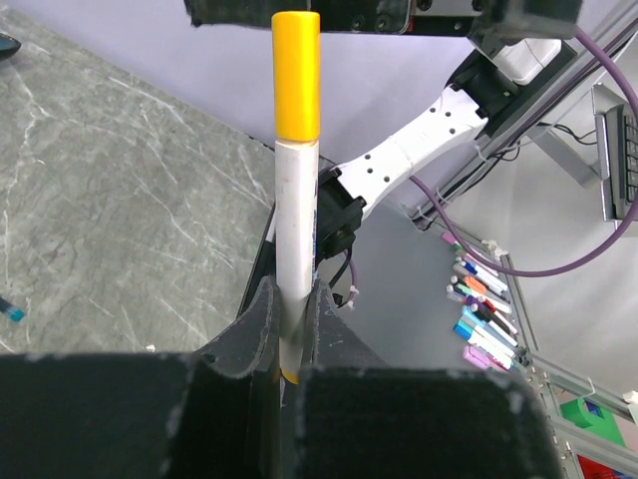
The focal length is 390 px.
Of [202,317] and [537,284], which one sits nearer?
[202,317]

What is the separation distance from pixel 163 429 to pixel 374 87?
27.73 inches

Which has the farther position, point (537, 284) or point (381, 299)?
point (537, 284)

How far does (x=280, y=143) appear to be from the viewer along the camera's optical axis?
0.105 meters

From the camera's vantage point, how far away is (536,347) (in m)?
0.748

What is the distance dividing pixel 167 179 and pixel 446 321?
1.604 ft

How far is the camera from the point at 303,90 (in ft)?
0.317

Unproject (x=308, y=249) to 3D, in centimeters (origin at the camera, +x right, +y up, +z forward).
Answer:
(-0.3, -0.2, 12.0)

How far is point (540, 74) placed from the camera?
42.5 cm

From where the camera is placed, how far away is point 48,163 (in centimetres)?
45.7

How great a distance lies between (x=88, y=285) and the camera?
395mm

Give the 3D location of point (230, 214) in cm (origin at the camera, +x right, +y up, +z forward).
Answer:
(-12.4, 4.0, 56.0)

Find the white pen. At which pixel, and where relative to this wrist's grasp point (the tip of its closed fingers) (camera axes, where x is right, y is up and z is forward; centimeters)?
[296, 220], offset (0.0, 2.4, -3.6)

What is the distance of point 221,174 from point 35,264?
0.285 meters

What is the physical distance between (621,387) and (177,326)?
4.833 feet

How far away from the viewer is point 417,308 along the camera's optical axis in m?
0.635

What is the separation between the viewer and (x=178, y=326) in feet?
1.371

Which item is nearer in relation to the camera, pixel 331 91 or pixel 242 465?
pixel 242 465
